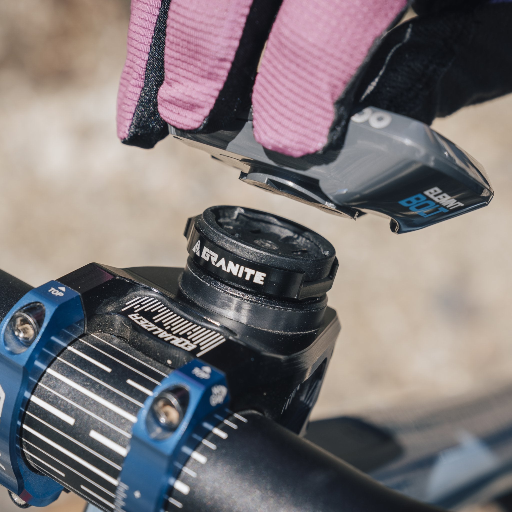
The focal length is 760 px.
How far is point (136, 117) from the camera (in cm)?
17.9
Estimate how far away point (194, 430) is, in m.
0.14
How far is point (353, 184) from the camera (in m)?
0.15
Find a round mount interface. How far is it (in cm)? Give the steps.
Pixel: (261, 252)
Endpoints: (186, 229), (335, 274)
Size in the image = sqrt((335 - 186)^2 + (274 - 229)^2) = 156 px
Actual size ≈ 3.6 cm
Distance from the camera = focal length * actual size / size in the image = 760 * 3.6 / 156 = 17.5 cm
